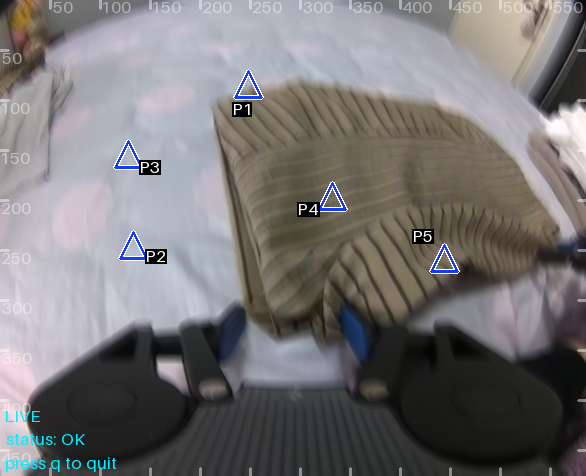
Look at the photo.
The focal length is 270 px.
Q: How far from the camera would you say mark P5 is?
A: 15.7 centimetres.
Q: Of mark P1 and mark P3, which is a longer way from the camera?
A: Mark P1.
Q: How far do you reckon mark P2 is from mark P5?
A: 20.9 centimetres.
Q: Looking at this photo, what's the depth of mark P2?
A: 16.7 centimetres.
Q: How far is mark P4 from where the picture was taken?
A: 17.4 centimetres.
